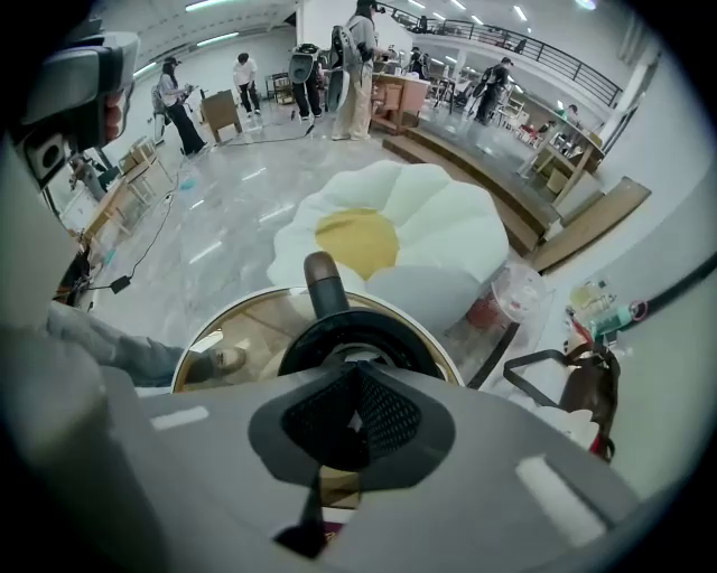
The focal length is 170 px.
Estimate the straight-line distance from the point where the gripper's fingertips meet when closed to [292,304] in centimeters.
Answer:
27.2

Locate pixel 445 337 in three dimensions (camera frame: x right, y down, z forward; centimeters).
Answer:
(41.2, 28.1, 72.8)

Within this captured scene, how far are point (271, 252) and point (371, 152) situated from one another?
145.7 centimetres

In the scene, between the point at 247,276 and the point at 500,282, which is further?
the point at 247,276

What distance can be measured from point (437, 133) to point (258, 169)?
6.603ft

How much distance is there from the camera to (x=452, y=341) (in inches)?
28.31

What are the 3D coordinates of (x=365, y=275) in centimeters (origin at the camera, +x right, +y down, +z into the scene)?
(2.8, -1.0, 64.0)

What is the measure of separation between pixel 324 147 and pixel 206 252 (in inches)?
60.64

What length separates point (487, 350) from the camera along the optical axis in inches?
27.31

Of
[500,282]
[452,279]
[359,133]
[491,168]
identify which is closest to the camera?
[452,279]

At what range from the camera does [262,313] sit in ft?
1.073

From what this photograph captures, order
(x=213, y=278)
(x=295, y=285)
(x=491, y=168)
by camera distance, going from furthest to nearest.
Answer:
(x=491, y=168), (x=213, y=278), (x=295, y=285)

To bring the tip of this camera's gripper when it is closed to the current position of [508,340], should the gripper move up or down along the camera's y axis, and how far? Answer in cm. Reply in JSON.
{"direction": "down", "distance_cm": 25.6}

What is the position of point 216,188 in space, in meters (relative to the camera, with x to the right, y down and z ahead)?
(-1.307, -0.830, 1.184)

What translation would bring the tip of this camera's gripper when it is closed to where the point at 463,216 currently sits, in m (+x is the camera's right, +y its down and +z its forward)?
(0.362, -0.263, 0.397)

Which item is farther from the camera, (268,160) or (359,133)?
(359,133)

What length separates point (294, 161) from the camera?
1.375 meters

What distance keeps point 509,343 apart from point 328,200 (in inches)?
44.72

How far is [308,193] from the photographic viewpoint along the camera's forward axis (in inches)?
45.20

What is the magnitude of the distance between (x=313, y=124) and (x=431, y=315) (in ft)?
9.477

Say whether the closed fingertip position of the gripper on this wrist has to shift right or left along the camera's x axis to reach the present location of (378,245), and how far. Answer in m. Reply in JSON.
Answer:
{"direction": "right", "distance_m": 0.091}

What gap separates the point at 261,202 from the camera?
109.2 cm

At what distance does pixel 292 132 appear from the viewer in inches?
69.80

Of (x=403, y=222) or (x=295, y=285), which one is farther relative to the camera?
(x=403, y=222)

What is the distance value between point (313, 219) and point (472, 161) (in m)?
1.626

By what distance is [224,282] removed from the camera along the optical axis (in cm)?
79.5

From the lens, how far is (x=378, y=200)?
78.1 cm
